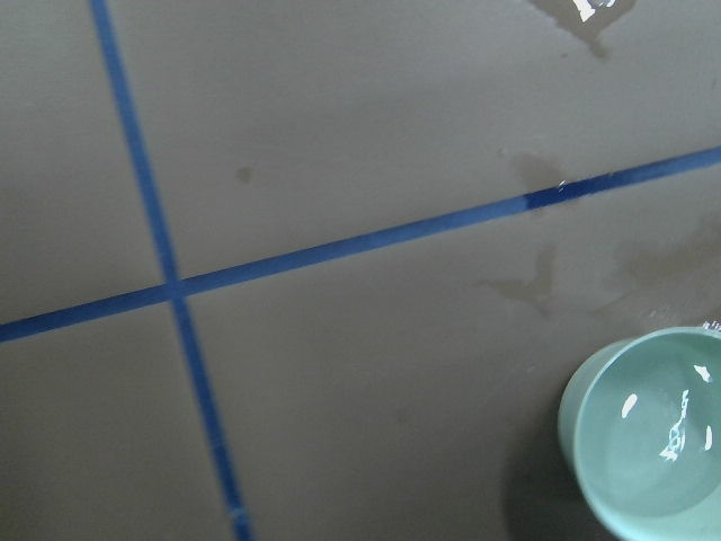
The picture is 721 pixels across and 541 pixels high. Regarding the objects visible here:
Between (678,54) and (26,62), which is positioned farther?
(678,54)

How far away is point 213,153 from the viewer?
0.988 feet

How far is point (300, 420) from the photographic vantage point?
303mm

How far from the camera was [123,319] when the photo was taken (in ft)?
0.98

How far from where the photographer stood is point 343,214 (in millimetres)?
306

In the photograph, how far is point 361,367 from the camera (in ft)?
1.00

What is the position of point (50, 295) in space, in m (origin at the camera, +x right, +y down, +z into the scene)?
(-0.175, 0.013, 0.295)

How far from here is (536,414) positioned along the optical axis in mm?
311

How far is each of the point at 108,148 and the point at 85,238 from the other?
0.174 feet

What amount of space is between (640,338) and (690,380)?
0.04 m

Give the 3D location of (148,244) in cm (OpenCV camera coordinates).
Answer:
(-12.1, -1.7, 29.9)

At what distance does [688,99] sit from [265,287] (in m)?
0.28

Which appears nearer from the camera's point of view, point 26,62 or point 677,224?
point 26,62

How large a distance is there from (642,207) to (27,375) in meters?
0.37

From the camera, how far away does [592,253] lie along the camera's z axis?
314mm

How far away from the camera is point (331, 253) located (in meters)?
0.30

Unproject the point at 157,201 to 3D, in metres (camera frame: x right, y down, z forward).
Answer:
(-0.116, -0.041, 0.299)

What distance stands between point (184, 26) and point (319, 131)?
98 mm

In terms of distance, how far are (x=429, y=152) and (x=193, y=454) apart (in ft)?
0.73

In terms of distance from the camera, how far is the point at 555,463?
311 millimetres
